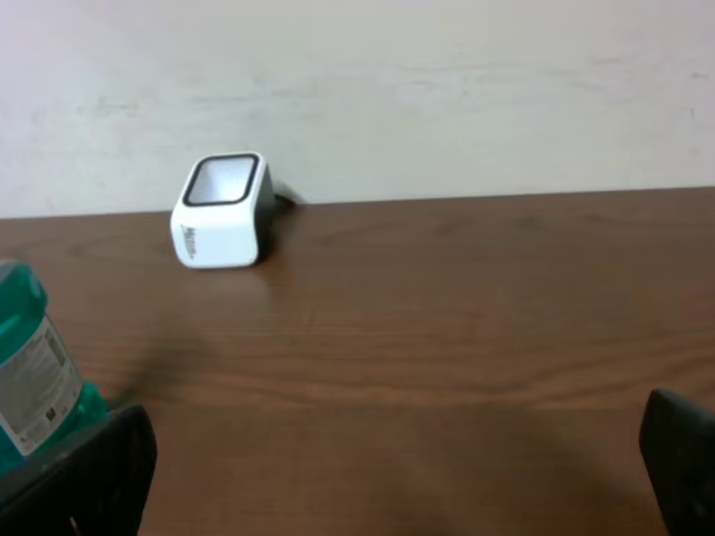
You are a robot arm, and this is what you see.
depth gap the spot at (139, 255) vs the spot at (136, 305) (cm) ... 9
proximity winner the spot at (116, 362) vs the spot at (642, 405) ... spot at (642, 405)
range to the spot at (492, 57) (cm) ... 50
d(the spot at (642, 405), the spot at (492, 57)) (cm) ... 37
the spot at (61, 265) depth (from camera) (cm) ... 56
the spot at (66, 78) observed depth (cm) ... 59
